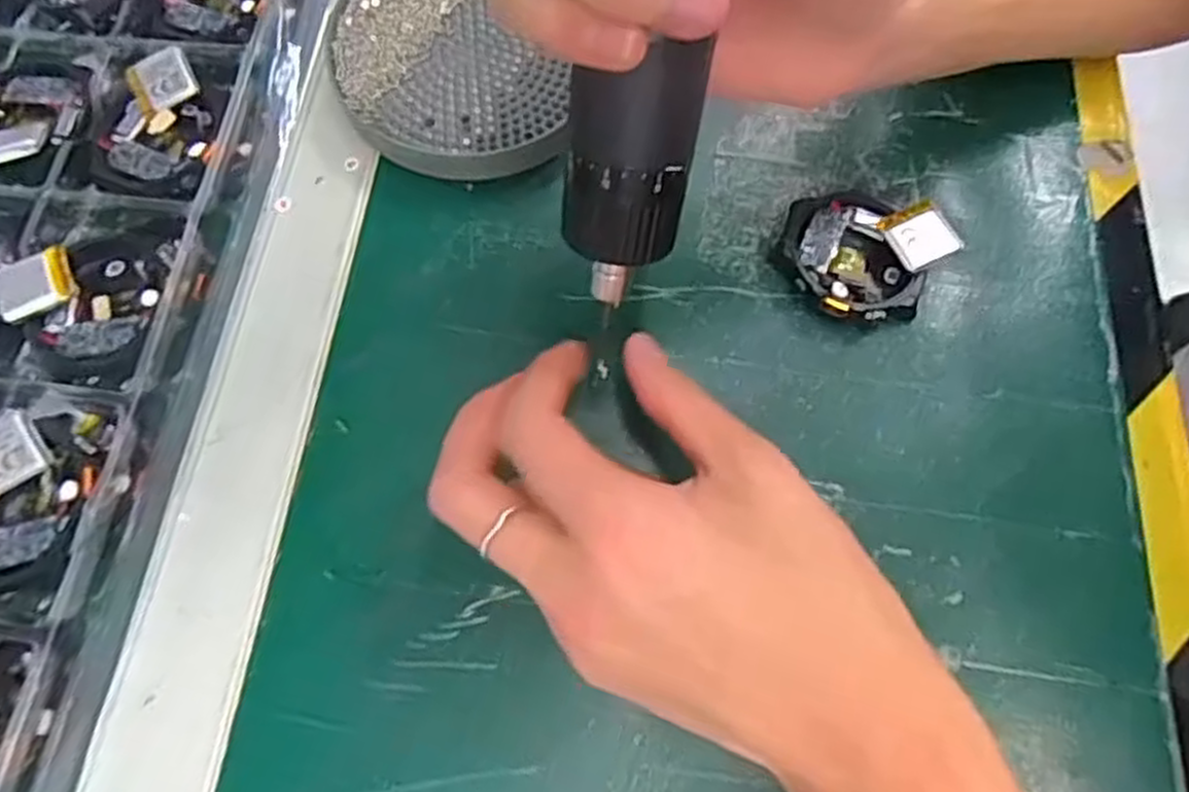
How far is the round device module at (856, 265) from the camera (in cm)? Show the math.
Edge pixels: (773, 249), (963, 249)
Physical size ≈ 7.0 cm
Size in pixels = 963 - 773 = 190 px
Focal length ≈ 800 px
Depth = focal length * physical size / size in pixels = 800 * 7.0 / 190 = 29.5 cm
